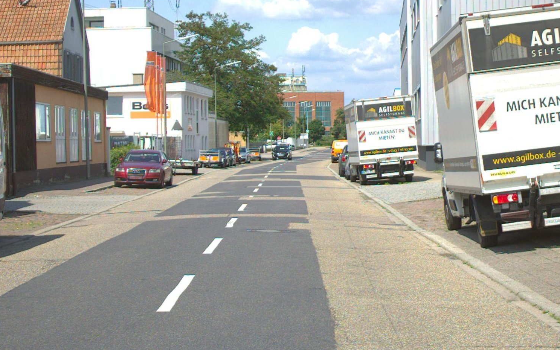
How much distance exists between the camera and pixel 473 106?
17.3 m

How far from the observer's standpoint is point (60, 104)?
156 ft

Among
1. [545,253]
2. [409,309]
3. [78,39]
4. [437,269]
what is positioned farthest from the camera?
[78,39]

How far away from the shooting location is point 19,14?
67.5m

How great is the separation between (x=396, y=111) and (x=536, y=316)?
37032 mm

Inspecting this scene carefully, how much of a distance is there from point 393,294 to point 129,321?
11.1 ft

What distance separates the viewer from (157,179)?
48.3 m

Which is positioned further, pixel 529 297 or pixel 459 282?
pixel 459 282

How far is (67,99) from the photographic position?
160ft

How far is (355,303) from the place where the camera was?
12559mm

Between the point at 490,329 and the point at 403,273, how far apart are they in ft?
15.7

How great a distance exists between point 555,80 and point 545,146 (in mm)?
894

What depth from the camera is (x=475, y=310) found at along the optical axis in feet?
39.6

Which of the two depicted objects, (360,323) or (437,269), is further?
(437,269)

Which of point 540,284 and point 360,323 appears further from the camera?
point 540,284

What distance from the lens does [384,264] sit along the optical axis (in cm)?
1658

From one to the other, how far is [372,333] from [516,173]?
24.2 feet

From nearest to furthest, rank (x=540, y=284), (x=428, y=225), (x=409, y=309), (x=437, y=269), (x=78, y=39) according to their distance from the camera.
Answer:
(x=409, y=309)
(x=540, y=284)
(x=437, y=269)
(x=428, y=225)
(x=78, y=39)

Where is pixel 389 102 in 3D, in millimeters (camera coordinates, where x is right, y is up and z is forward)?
(4104, 2689, 48440)

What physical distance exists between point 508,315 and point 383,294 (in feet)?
5.82

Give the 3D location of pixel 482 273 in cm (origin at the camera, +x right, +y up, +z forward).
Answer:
(251, -122, 1596)

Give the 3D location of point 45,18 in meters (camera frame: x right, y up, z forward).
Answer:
(-12.19, 8.06, 67.02)

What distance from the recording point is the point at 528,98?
56.4 feet
